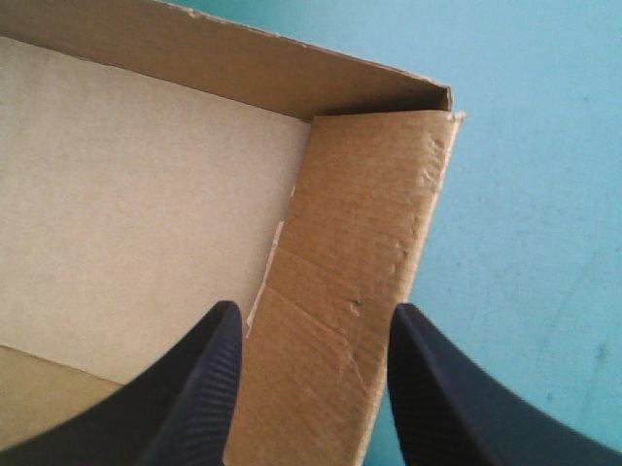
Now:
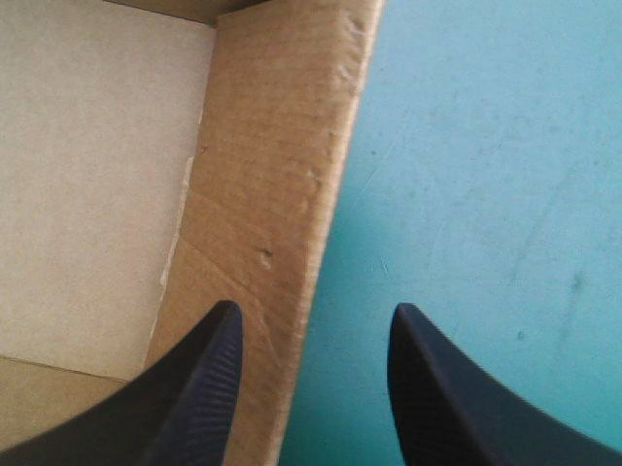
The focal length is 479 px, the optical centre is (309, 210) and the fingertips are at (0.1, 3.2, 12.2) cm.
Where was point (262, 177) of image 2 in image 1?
[353, 244]
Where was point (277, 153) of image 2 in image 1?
[368, 227]
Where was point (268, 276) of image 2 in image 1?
[357, 321]
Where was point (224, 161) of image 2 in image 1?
[315, 228]
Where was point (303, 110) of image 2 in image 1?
[392, 198]
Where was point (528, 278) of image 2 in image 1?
[557, 345]
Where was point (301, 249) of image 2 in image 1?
[389, 302]
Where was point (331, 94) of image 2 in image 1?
[417, 189]
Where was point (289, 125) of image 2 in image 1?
[379, 207]
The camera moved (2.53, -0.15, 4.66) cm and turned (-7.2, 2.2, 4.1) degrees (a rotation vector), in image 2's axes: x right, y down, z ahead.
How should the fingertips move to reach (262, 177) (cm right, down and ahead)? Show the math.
Same point in image 1: (353, 244)
Lens distortion: small
With the camera's turn undone = (353, 244) rotated by (7.2, -2.2, -4.1) degrees = (335, 181)
Shift in x = 335 - 262 = 73 px
Pixels from centre = 335 - 309 = 26 px
Depth = (focal length * move right - pixels from centre * move ahead) / shift = (479 * 2.53 - 26 * 4.66) / 73 = (1211.87 - 121.16) / 73 = 1090.71 / 73 = 14.9 cm
Right of the camera = (x - centre x) * depth / focal length = (262 - 309) * 14.9 / 479 = -1.5 cm
Down from the camera = (y - centre y) * depth / focal length = (177 - 210) * 14.9 / 479 = -1.0 cm
From the fingertips = (right, down, depth) - fingertips = (-1.5, -1.0, 14.9) - (0.1, 3.2, 12.2) = (-1.6, -4.2, 2.7) cm
Would the fingertips close on that exact spot? no
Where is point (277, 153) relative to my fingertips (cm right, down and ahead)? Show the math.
Same point in image 1: (368, 227)
Lens distortion: small
With the camera's turn undone = (368, 227) rotated by (7.2, -2.2, -4.1) degrees = (349, 163)
Shift in x = 349 - 277 = 72 px
Pixels from centre = 349 - 309 = 40 px
Depth = (focal length * move right - pixels from centre * move ahead) / shift = (479 * 2.53 - 40 * 4.66) / 72 = (1211.87 - 186.4) / 72 = 1025.47 / 72 = 14.2 cm
Right of the camera = (x - centre x) * depth / focal length = (277 - 309) * 14.2 / 479 = -0.9 cm
Down from the camera = (y - centre y) * depth / focal length = (153 - 210) * 14.2 / 479 = -1.7 cm
From the fingertips = (right, down, depth) - fingertips = (-0.9, -1.7, 14.2) - (0.1, 3.2, 12.2) = (-1.0, -4.9, 2.0) cm
Would the fingertips close on that exact spot? no
